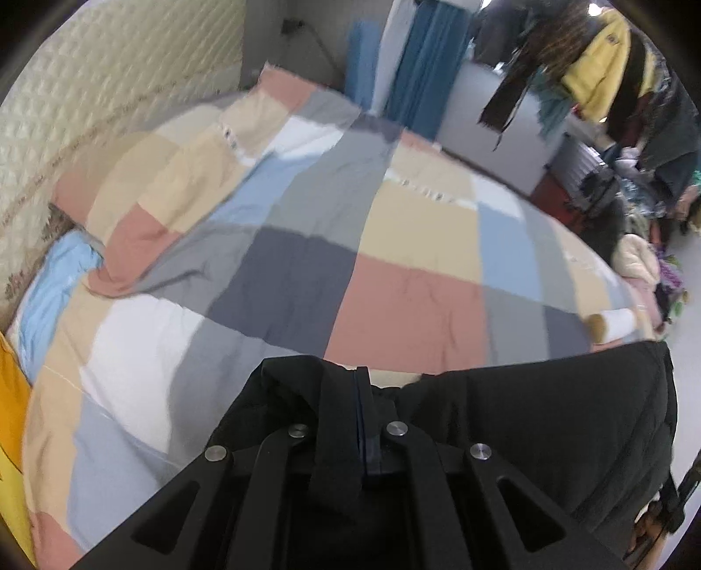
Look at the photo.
Based on this photo, what's the distance between the checked quilt near x=394, y=272 and the spot near x=144, y=175? I need it in meters. Digits only.
Answer:
0.484
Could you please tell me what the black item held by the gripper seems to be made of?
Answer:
It seems to be made of soft fabric.
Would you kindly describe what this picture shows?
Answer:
A gripper is handling a black cloth item over a bed with a patchwork-patterned cover, with clothes hanging in the background.
Which is more close to camera, the spot at x=341, y=181 or the spot at x=159, y=447?
Answer:
spot at x=159, y=447
Estimate the camera's range to the checked quilt near x=394, y=272. I need it in meters. Digits only.
Answer:
0.426
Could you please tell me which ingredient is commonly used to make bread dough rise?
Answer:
Yeast
The spot at x=490, y=458 and the spot near x=144, y=175: which one is nearer to the camera?
Answer:
spot at x=490, y=458
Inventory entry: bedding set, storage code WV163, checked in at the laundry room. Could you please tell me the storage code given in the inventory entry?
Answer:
The storage code is WV163.
